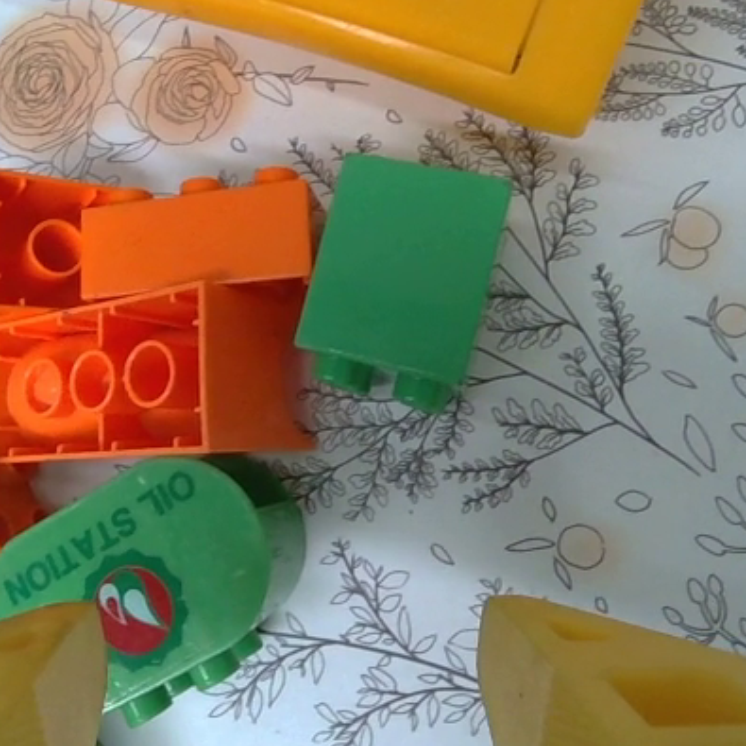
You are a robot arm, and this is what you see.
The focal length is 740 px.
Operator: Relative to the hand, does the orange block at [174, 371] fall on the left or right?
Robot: Left, that's it.
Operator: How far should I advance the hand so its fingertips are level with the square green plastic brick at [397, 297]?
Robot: About 5.5 centimetres along the axis.
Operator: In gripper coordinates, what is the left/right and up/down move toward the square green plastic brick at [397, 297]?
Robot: Shift 2.0 centimetres right and 2.4 centimetres up.
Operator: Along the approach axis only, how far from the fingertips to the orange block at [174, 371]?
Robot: About 5.6 centimetres.
